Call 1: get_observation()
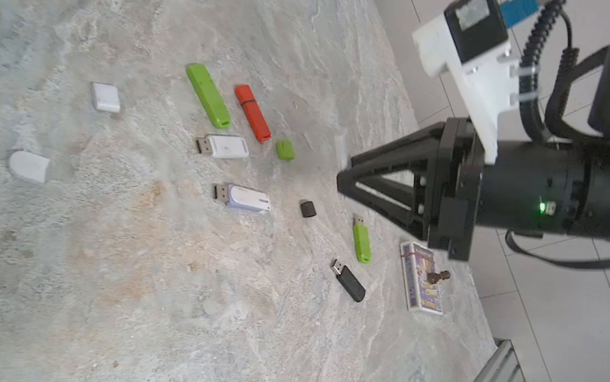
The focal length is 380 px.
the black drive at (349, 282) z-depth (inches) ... 15.8
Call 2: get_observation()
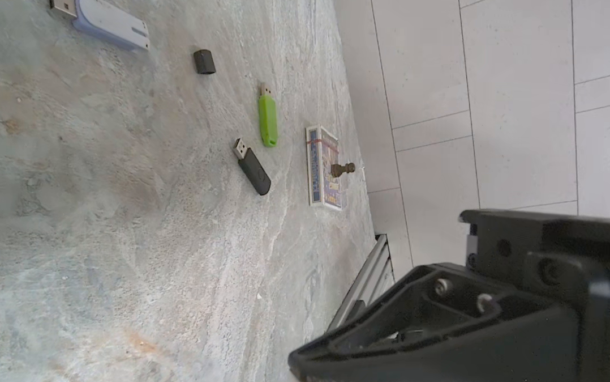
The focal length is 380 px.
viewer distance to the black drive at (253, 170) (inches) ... 12.6
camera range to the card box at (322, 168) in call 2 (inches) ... 17.2
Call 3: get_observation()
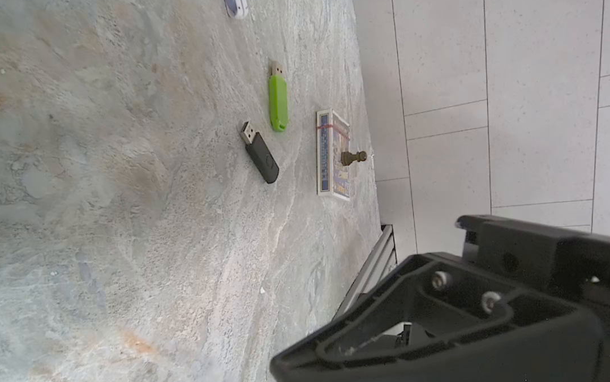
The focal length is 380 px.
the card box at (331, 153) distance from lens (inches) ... 16.5
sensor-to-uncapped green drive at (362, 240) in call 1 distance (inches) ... 17.5
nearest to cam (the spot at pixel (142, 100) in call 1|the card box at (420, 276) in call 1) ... spot at pixel (142, 100) in call 1
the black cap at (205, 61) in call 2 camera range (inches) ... 11.2
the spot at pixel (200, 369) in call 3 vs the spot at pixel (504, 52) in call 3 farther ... spot at pixel (504, 52) in call 3
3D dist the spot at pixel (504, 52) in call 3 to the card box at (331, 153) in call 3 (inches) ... 13.4
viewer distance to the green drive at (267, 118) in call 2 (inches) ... 14.1
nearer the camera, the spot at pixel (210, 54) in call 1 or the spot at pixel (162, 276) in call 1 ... spot at pixel (162, 276) in call 1
